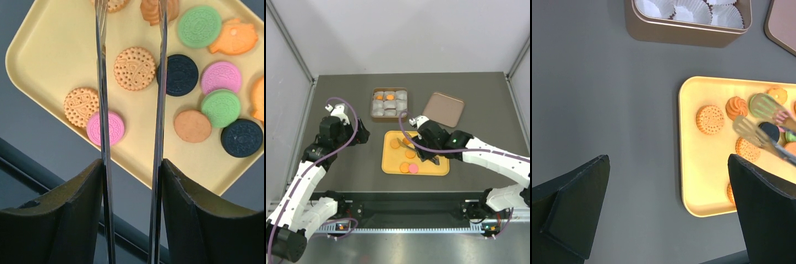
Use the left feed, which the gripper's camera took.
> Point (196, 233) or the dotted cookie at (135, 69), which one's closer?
point (196, 233)
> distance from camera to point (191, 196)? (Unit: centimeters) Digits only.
8.3
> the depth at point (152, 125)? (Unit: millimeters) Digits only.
264
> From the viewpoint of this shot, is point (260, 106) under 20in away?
Yes
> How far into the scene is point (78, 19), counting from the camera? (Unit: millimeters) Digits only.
244
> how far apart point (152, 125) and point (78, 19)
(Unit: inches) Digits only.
5.8
